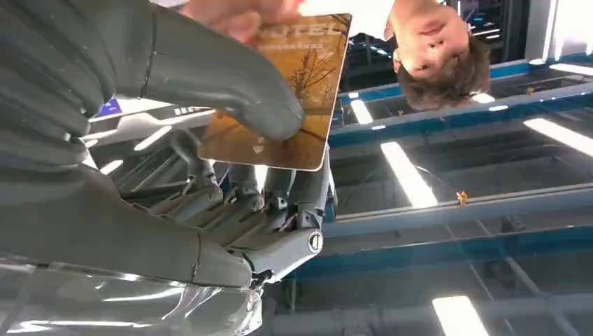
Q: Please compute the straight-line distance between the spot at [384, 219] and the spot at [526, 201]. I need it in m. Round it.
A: about 0.97 m
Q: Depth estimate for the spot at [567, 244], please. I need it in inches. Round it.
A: about 74 in
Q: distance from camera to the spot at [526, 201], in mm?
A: about 2044 mm
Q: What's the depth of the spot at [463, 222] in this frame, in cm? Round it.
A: about 228 cm
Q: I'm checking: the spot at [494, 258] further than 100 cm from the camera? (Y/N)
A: Y
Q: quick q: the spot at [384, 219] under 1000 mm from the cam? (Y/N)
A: N
